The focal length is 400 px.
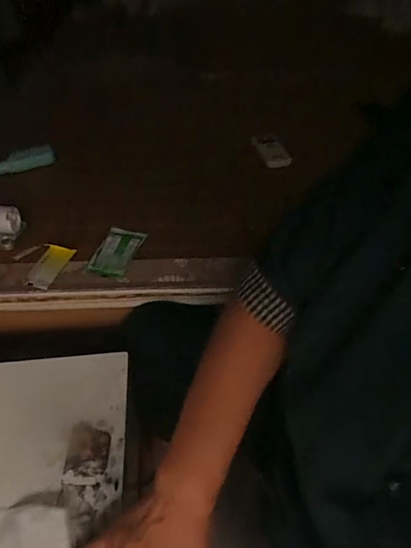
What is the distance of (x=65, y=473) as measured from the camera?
423 millimetres

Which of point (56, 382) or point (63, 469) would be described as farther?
point (56, 382)

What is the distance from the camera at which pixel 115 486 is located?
41.1 cm

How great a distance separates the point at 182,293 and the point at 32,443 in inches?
11.57

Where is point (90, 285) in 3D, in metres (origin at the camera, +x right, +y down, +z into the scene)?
(-0.176, 0.019, 0.614)

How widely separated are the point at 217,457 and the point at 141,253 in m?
0.412

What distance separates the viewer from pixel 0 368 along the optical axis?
51.0 cm

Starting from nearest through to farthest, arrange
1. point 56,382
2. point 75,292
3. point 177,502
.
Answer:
point 177,502 < point 56,382 < point 75,292

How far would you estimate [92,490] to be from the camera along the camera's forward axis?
0.406 m

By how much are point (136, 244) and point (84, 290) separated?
0.119m

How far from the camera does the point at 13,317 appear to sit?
657 mm

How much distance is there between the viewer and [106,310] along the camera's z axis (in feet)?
2.152

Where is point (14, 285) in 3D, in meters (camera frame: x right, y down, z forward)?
(-0.293, 0.018, 0.615)

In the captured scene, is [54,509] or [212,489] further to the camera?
[54,509]

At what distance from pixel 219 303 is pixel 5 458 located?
36.0cm

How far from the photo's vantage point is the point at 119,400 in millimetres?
482

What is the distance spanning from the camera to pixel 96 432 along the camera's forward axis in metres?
0.452

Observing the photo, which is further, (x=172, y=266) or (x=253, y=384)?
(x=172, y=266)

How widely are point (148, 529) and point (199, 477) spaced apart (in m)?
0.059

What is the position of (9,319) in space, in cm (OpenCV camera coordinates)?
(-32.5, 7.6, 65.9)

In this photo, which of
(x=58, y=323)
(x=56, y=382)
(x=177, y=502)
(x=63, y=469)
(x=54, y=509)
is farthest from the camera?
(x=58, y=323)

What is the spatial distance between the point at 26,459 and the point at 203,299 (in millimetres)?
330

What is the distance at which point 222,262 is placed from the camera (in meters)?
0.649
